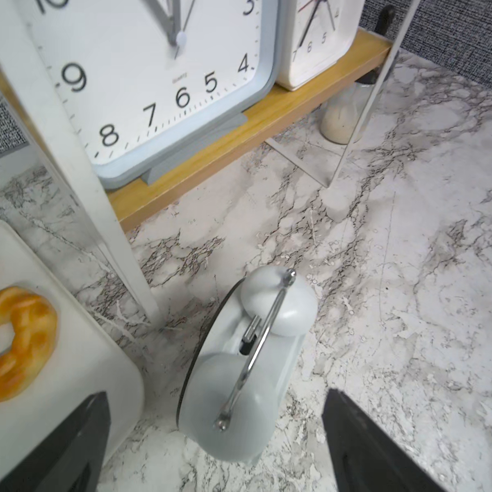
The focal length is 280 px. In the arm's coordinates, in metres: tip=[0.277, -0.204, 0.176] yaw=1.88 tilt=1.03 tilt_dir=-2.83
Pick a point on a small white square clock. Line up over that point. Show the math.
Small white square clock: at (322, 29)
Where the gripper would land: (211, 414)
Gap right in the image ~ 0.075 m
Gap up in the image ~ 0.212 m
Image right, in the arm's axes = (cos(yaw), sin(yaw)) = (cos(1.88), sin(1.88)) = (-0.304, 0.953)
Image up, in the arm's axes = (-sin(yaw), cos(yaw)) = (-0.953, -0.304)
Move = gap right * image right + gap up * image up = 0.075 * (-0.304, 0.953) + 0.212 * (-0.953, -0.304) = (-0.225, 0.007) m
Goal = tip + move = (0.277, -0.204) + (-0.225, 0.007) = (0.052, -0.197) m
Length of the move = sqrt((-0.225)**2 + 0.007**2) = 0.225 m
Lined up before the move (within 0.02 m)? 0.225 >= 0.02, so no
